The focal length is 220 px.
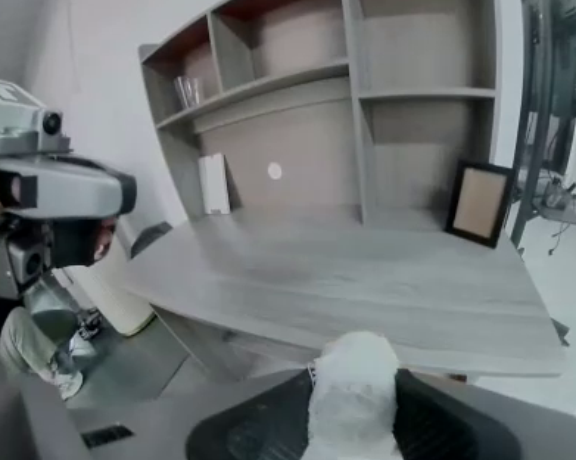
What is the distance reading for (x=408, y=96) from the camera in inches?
13.82

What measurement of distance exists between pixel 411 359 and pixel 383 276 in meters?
0.155

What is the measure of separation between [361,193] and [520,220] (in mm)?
842

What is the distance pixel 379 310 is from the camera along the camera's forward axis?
273 mm

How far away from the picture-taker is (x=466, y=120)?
37.6cm

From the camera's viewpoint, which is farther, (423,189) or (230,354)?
(230,354)

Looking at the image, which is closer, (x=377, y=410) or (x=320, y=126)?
(x=377, y=410)

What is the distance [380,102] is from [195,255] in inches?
23.12

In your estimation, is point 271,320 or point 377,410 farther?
point 271,320

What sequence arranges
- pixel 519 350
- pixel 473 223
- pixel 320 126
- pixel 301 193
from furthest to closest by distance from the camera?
1. pixel 301 193
2. pixel 320 126
3. pixel 473 223
4. pixel 519 350

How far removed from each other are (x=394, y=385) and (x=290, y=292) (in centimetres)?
28.8

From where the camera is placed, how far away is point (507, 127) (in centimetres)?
31.8

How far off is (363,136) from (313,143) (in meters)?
0.213

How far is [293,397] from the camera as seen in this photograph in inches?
3.09

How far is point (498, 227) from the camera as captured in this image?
0.288 m

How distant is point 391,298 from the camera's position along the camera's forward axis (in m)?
0.285

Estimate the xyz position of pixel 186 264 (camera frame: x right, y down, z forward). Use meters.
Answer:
(-0.254, 0.079, 0.561)

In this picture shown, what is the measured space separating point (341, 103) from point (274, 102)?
0.185 m

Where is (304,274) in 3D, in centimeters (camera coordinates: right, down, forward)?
(2.7, 8.0, 39.5)

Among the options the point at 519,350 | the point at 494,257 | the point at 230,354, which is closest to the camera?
the point at 519,350

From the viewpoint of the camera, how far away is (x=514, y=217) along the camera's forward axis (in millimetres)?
757

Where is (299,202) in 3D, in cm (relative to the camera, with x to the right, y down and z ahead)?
(3.6, -8.8, 72.7)

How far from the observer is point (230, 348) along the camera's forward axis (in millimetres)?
901
